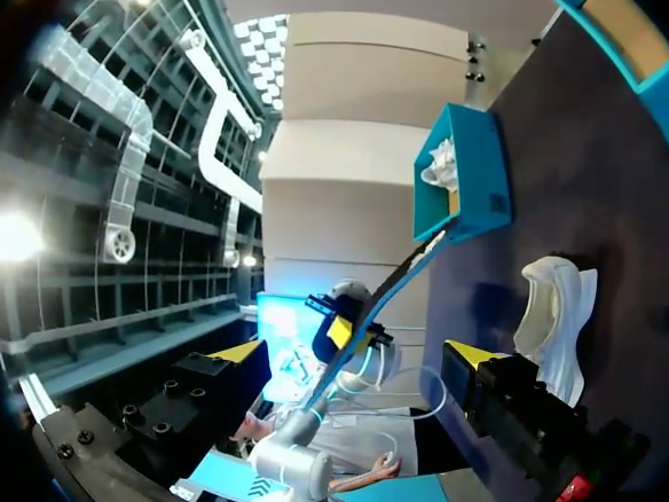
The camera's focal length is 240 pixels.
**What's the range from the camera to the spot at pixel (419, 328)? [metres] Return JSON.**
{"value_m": 2.05}

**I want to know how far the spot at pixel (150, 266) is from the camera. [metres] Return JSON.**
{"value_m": 3.94}

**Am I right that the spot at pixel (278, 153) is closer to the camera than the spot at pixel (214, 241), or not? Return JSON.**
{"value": true}

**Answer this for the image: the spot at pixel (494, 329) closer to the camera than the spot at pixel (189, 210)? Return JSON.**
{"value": true}

